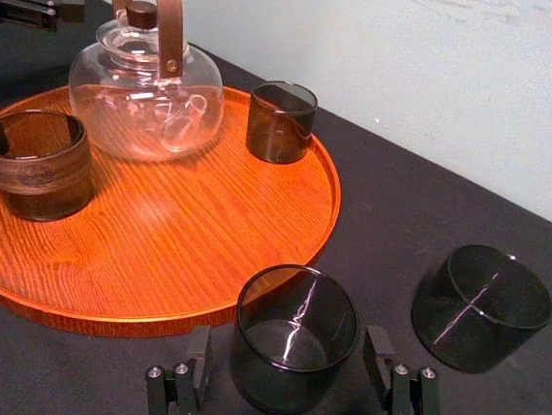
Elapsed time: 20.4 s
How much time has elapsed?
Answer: The elapsed time is 20.4 seconds.
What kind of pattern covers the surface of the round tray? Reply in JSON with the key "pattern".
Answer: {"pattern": "wood grain"}
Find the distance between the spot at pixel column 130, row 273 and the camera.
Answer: It's roughly 10.4 inches from the lens.
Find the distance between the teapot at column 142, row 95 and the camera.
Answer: About 12.6 inches.
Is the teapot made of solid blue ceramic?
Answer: No, it's clear glass.
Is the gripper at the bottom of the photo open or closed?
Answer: It's open.
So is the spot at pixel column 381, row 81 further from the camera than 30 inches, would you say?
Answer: No.
